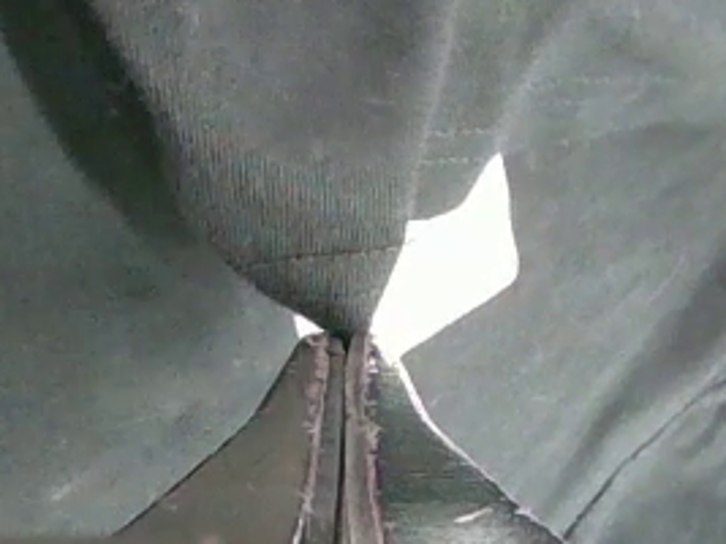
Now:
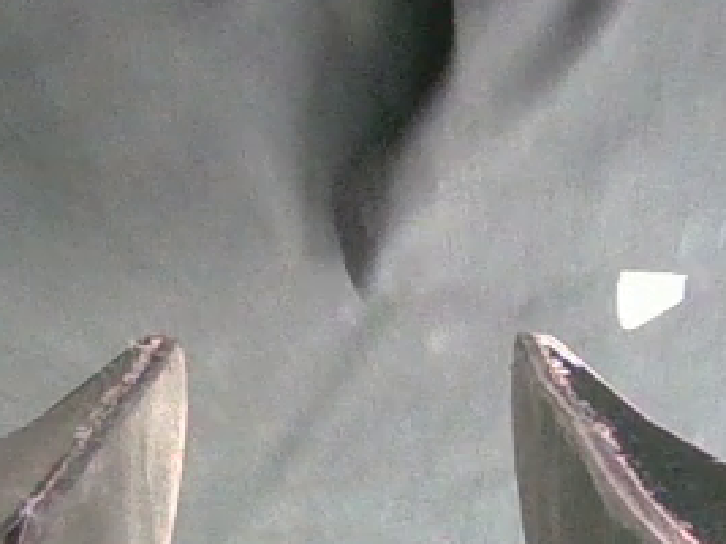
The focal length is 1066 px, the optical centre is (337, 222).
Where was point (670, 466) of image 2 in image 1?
on the gripper
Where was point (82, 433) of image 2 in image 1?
on the gripper
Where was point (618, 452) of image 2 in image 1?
on the gripper
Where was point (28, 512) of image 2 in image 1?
on the gripper
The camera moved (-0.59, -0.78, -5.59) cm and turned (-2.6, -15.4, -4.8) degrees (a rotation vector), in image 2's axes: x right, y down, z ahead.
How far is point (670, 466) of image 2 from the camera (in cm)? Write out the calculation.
Same point in image 1: it moves with the camera, so can't triangulate
Depth by eye ~ 9.6 cm
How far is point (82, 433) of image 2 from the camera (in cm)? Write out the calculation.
Same point in image 1: it moves with the camera, so can't triangulate
Depth by eye ~ 10.4 cm
